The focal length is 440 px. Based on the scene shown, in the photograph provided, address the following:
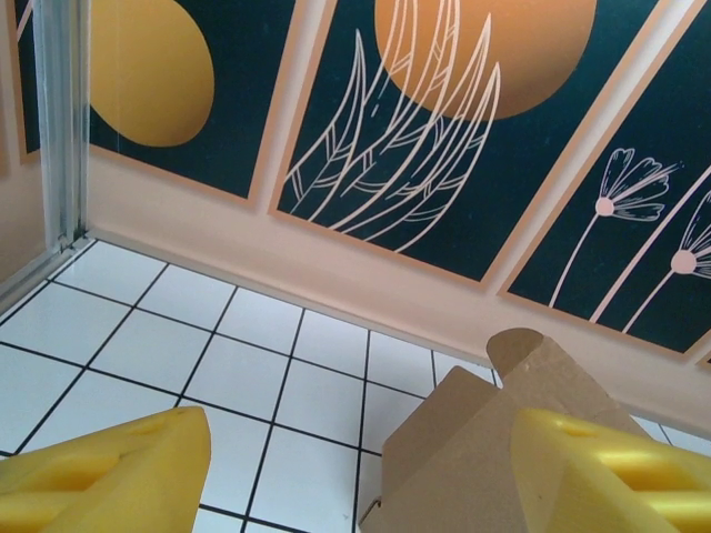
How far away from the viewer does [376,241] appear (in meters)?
0.61

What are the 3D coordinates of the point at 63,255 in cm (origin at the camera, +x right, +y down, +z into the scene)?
(-37.2, -1.7, 56.0)

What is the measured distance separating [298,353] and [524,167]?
1.204ft

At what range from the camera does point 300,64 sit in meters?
0.50

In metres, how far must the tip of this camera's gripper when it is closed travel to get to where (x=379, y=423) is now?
0.45

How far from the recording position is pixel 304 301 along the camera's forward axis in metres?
0.65

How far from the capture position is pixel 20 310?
0.47 m

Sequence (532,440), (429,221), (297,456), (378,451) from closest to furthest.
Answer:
(532,440) → (297,456) → (378,451) → (429,221)

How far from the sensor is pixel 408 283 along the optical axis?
64.6cm

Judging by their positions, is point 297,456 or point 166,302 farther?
point 166,302

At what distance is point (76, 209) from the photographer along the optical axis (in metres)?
0.60

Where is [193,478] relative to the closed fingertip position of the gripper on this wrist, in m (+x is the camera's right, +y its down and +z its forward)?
(-0.033, 0.007, -0.007)

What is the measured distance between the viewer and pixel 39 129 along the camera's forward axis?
51.6 cm

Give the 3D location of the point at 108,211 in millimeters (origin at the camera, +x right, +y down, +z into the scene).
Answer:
(-350, -82, 623)

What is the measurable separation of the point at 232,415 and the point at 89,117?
413mm

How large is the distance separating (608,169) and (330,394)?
43.5 cm

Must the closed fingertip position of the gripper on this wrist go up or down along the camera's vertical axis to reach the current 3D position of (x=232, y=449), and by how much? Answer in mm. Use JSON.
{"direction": "down", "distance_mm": 143}

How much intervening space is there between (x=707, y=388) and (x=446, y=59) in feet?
2.21

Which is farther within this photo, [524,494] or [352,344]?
[352,344]

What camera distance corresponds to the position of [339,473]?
44.9 cm

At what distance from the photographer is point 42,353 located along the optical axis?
44.1 centimetres

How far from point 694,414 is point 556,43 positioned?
2.189ft

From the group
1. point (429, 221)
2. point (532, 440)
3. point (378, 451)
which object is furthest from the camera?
point (429, 221)

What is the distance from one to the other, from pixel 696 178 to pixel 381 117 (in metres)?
0.39

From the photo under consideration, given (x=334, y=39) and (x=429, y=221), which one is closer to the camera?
(x=334, y=39)

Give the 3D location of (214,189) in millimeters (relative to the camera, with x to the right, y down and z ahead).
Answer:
(-187, -108, 592)

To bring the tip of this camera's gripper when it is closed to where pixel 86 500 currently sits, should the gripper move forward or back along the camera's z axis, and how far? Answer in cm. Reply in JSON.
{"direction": "back", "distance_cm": 3.5}
